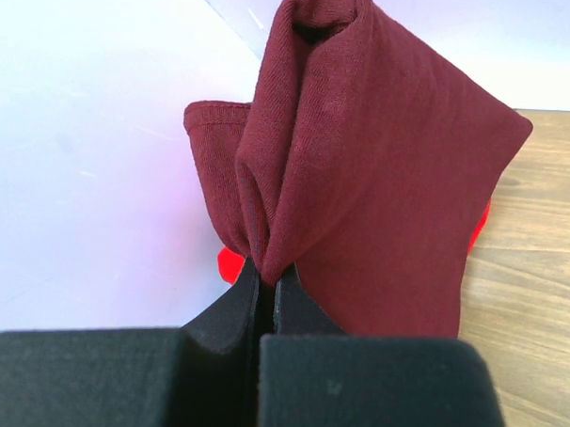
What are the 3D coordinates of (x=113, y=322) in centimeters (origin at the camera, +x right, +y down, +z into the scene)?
(-17.3, 10.9, 36.8)

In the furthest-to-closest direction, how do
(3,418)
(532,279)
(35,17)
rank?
(532,279), (35,17), (3,418)

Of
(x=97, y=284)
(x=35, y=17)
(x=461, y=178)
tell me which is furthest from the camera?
(x=97, y=284)

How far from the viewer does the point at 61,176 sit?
304mm

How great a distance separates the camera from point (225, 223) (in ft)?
0.437

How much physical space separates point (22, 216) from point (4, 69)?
4.23 inches

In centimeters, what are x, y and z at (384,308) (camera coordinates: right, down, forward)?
(5.1, 4.9, 18.9)

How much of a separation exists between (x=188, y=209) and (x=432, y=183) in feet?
0.985

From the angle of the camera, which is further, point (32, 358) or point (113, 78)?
point (113, 78)

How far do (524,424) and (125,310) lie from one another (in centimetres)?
38.0

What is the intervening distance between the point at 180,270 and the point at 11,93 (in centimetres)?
23.8

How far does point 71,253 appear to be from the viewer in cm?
32.2

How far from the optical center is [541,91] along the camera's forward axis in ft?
1.130

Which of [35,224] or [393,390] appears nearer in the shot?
[393,390]

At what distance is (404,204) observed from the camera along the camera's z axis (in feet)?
0.592

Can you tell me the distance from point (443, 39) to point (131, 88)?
0.294 meters

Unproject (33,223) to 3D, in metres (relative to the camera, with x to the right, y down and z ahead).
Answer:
(-0.201, 0.008, 0.292)

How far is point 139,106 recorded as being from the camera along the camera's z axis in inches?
13.89

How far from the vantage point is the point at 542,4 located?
270 mm

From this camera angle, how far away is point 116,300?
36.8cm

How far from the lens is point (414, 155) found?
176 millimetres

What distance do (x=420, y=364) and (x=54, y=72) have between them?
13.43 inches

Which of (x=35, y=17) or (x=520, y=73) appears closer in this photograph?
(x=35, y=17)
